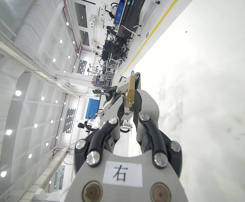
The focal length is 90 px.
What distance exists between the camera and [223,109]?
16.4 cm

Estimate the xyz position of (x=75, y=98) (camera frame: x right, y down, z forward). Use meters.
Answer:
(-3.762, 0.217, 7.066)

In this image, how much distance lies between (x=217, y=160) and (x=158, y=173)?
190 mm

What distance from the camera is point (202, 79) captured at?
21.4 cm

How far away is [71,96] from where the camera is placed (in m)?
7.09

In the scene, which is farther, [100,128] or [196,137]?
[196,137]

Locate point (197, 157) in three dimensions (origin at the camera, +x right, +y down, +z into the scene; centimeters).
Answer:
(16.7, 14.0, 19.1)

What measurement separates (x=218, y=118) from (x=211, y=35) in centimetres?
19.8

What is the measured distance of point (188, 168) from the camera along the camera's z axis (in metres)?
0.21

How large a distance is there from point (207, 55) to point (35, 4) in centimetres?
583.4

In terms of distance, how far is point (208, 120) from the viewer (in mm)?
188

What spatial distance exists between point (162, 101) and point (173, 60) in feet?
0.51

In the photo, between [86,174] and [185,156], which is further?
[185,156]

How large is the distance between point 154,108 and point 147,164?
0.06 metres

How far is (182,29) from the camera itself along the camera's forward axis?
0.30 metres

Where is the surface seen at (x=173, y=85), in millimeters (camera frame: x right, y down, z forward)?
(170, -36, 309)

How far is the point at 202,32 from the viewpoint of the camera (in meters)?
0.23

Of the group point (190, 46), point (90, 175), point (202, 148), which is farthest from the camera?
point (190, 46)

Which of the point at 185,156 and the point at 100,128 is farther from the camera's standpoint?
the point at 185,156

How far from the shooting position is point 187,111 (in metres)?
0.24

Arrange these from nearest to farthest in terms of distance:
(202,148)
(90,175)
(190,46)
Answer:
(90,175), (202,148), (190,46)

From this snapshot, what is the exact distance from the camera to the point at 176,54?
0.32 metres

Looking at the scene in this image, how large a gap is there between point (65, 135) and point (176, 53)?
26.904ft
